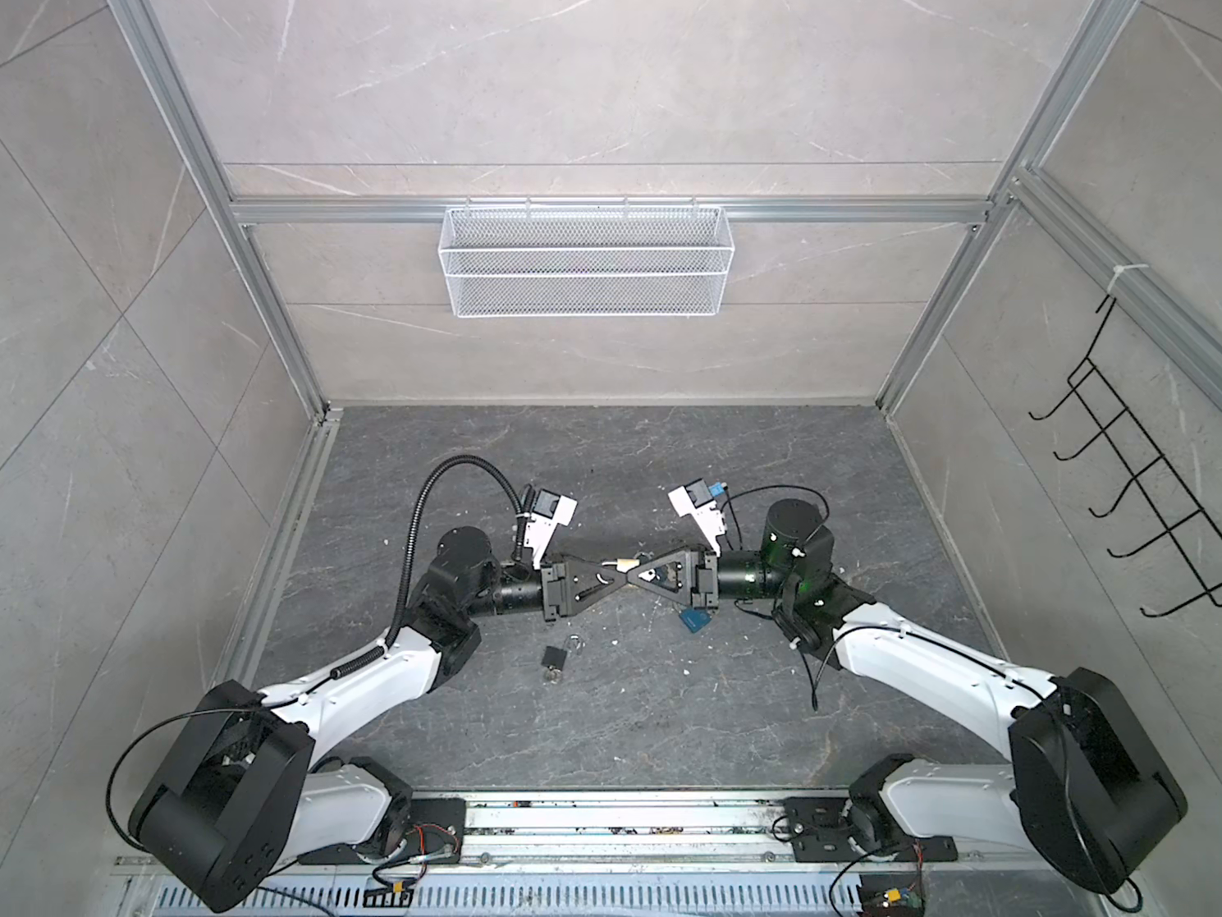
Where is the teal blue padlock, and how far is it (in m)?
(693, 620), 0.919 m
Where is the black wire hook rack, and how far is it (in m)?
(1153, 497), 0.698 m
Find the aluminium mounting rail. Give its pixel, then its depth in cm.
(604, 830), 76.4 cm
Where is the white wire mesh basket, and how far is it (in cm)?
(487, 272), 95.6 cm
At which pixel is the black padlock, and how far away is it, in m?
(554, 657), 0.891 m
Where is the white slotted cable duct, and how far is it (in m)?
(277, 896), 0.710 m
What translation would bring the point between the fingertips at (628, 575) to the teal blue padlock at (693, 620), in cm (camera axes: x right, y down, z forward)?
11.8, 10.8, 19.9
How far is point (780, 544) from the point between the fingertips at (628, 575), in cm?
18.3
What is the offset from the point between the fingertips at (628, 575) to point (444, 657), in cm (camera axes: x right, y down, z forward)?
-19.8, 6.3, -10.4
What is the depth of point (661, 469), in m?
1.130
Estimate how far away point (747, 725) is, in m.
0.836
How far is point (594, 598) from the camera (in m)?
0.700
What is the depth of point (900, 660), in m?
0.543
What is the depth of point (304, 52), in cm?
78.3
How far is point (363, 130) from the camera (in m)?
0.858
